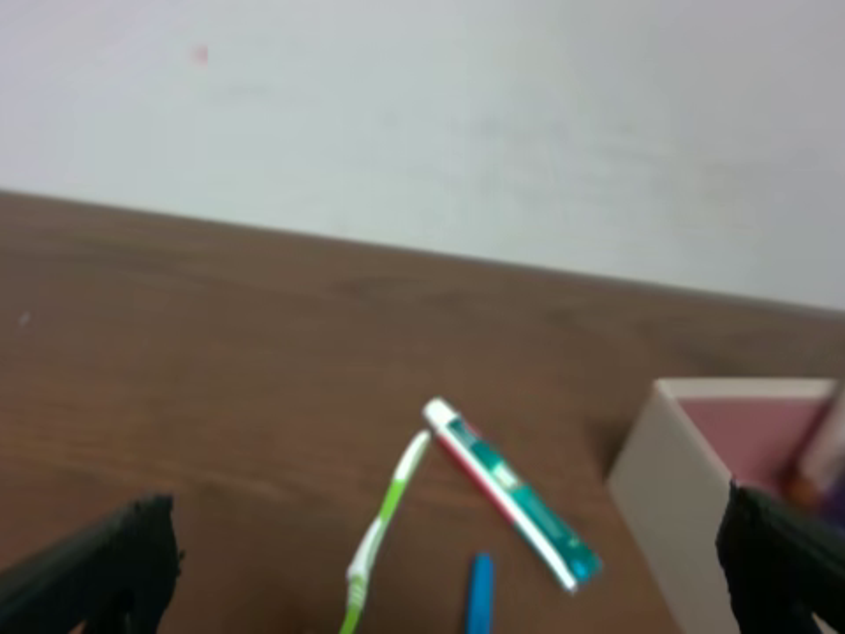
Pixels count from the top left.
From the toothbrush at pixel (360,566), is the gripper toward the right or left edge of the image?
right

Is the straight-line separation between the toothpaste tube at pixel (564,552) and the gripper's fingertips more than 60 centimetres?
no

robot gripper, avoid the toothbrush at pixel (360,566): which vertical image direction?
up

